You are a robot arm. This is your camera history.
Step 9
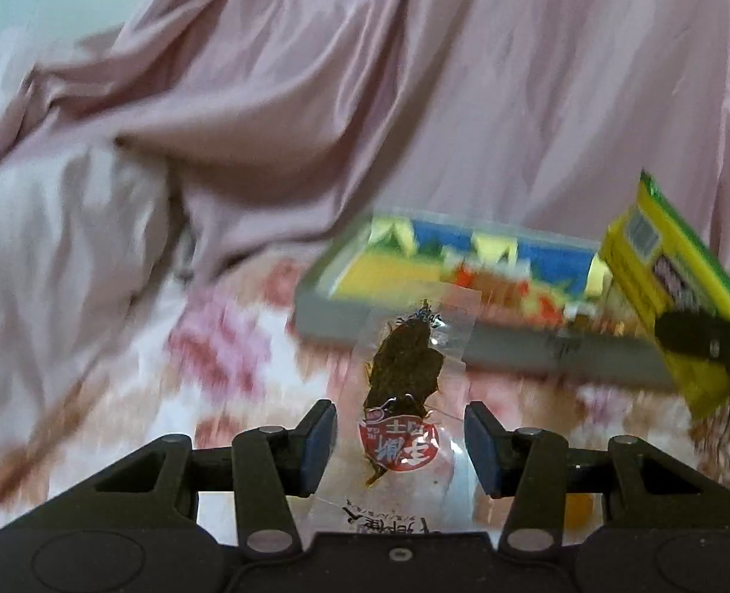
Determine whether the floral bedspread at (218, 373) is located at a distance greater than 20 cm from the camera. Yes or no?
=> Yes.
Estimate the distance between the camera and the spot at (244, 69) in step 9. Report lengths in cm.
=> 47.6
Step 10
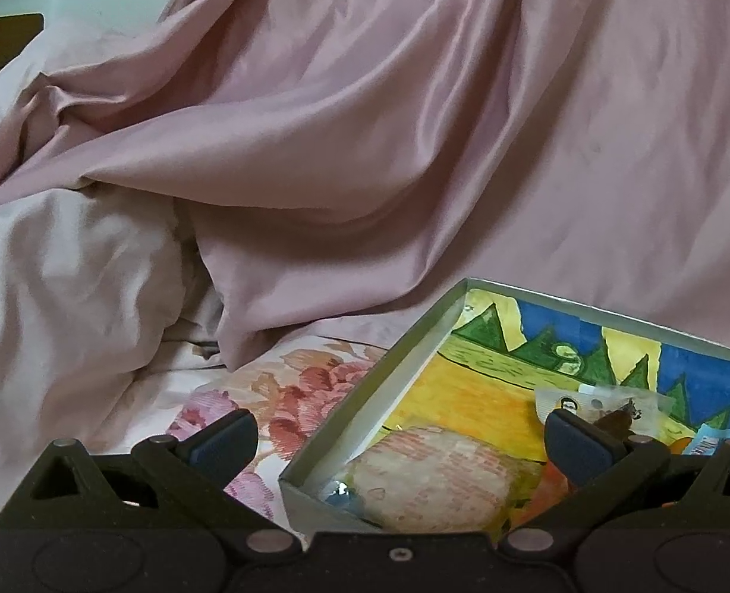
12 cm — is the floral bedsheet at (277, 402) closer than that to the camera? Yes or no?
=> No.
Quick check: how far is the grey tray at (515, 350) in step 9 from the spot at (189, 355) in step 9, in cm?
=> 25.3
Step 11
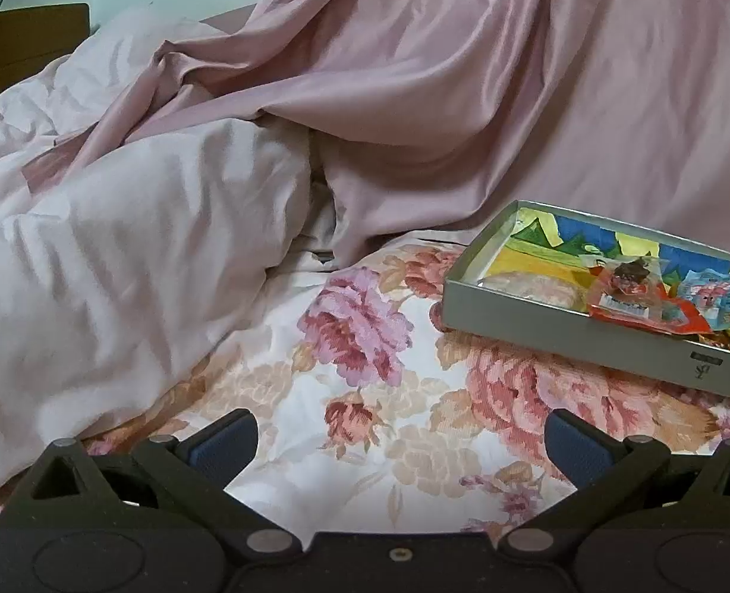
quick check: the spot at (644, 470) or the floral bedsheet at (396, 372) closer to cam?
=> spot at (644, 470)
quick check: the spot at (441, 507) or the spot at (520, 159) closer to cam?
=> spot at (441, 507)
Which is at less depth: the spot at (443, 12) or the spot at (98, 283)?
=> spot at (98, 283)
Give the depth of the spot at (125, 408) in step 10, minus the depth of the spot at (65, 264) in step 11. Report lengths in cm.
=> 6.6
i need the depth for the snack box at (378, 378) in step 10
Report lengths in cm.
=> 25.6
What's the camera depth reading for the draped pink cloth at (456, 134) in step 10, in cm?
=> 33.2
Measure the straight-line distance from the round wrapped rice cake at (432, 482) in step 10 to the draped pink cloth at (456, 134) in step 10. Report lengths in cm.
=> 26.1
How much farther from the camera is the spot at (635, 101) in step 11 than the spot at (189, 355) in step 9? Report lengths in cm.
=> 12.1
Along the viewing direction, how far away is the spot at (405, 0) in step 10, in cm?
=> 32.0
